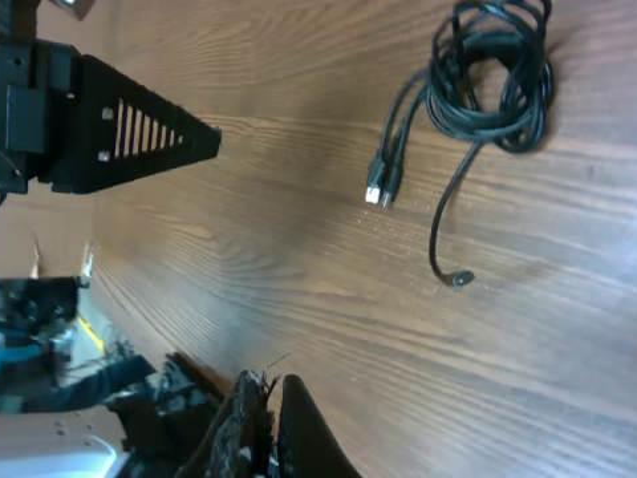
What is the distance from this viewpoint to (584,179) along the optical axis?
300 mm

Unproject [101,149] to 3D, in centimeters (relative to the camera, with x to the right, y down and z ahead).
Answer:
(-10.7, -4.4, 20.3)

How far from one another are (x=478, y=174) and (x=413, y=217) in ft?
0.211

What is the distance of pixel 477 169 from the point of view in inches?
13.67

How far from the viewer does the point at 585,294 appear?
0.299 metres

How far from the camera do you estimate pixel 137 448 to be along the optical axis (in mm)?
427

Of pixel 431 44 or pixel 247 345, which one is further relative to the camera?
pixel 247 345

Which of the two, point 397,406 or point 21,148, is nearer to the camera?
point 21,148

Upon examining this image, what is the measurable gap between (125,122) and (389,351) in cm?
29.6

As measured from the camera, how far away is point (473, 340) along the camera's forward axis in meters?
0.349

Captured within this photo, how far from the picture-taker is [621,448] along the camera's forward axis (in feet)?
0.939

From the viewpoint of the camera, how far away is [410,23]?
38.7cm

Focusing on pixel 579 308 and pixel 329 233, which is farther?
pixel 329 233

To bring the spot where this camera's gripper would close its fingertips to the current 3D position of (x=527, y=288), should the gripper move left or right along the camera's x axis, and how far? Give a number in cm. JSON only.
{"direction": "right", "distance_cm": 15.8}

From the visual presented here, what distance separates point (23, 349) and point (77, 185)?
12.070 feet

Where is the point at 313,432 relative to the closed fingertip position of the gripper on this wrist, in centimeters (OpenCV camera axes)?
(0.8, -0.4, -2.8)

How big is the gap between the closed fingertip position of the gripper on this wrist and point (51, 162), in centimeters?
16.9

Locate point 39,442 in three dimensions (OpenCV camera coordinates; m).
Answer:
(-0.249, 0.182, 0.360)

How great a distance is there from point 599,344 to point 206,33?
59.2 centimetres

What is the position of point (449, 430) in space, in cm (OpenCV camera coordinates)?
(10.5, 15.6, 36.1)

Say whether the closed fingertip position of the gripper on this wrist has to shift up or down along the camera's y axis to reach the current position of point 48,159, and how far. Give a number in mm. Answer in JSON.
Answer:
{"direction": "up", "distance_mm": 72}

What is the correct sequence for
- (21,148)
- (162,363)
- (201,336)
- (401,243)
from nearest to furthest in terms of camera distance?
(21,148) → (401,243) → (201,336) → (162,363)

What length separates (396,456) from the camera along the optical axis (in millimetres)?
393

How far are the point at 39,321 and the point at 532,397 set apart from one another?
3.455 m

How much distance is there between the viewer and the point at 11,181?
17.2cm

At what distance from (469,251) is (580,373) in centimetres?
10.9

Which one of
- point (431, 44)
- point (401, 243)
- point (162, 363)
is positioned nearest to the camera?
point (431, 44)
